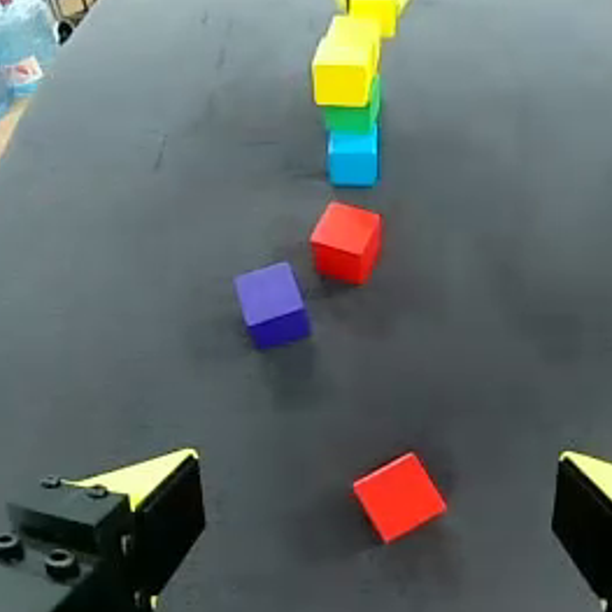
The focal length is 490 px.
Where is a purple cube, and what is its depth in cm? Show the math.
Location: (273, 310)
Endpoints: (260, 271), (284, 342)
Apparent span = sqrt((284 - 260)^2 + (342 - 271)^2) = 75 px
Real span ≈ 3.9 cm
Distance from the camera = focal length * real span / apparent span = 490 * 3.9 / 75 = 25.5 cm
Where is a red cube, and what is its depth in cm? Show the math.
Location: (345, 236)
Endpoints: (337, 277), (354, 209)
Apparent span = sqrt((354 - 337)^2 + (277 - 209)^2) = 70 px
Real span ≈ 3.9 cm
Distance from the camera = focal length * real span / apparent span = 490 * 3.9 / 70 = 27.3 cm
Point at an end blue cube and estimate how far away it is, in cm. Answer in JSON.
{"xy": [350, 152], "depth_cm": 29.7}
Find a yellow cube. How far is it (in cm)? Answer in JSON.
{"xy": [345, 61], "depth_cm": 25.2}
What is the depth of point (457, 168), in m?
0.332
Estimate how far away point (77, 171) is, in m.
0.333
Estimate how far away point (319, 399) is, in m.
0.246
